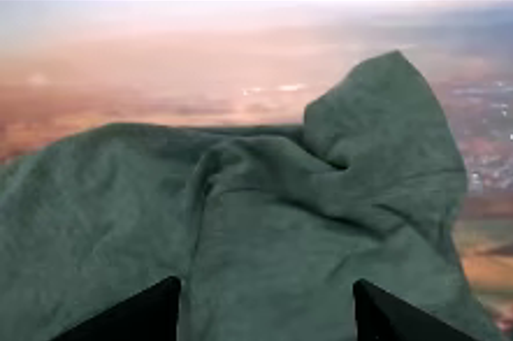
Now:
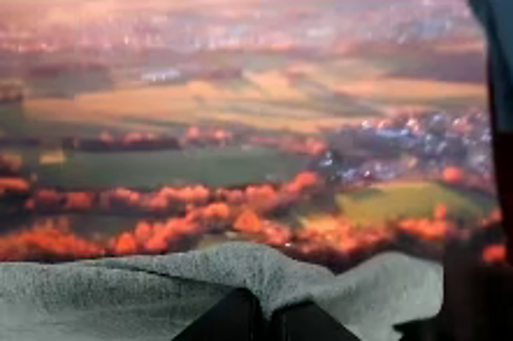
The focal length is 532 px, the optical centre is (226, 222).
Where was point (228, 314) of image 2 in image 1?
on the gripper
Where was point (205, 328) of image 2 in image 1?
on the gripper
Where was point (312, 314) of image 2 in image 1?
on the gripper
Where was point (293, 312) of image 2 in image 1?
on the gripper
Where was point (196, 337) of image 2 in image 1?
on the gripper
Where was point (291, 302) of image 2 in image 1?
on the gripper
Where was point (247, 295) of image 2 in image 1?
on the gripper
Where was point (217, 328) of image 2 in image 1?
on the gripper
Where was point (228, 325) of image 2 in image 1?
on the gripper
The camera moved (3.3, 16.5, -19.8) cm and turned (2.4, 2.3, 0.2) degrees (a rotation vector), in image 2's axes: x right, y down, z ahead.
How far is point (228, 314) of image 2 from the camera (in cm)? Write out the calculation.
In image 1: it moves with the camera, so can't triangulate
Estimated depth: about 14.0 cm
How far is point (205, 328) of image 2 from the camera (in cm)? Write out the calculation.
In image 1: it moves with the camera, so can't triangulate
Estimated depth: about 13.0 cm
